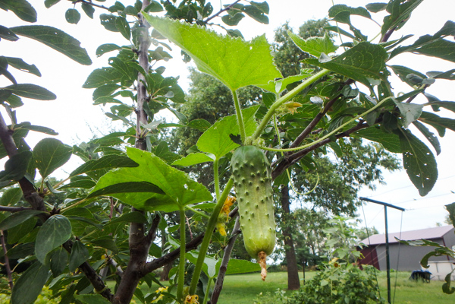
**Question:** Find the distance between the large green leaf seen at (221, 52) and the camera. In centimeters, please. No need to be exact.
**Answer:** About 30 cm from the camera.

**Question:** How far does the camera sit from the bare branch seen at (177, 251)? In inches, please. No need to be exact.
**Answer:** About 16 in from the camera.

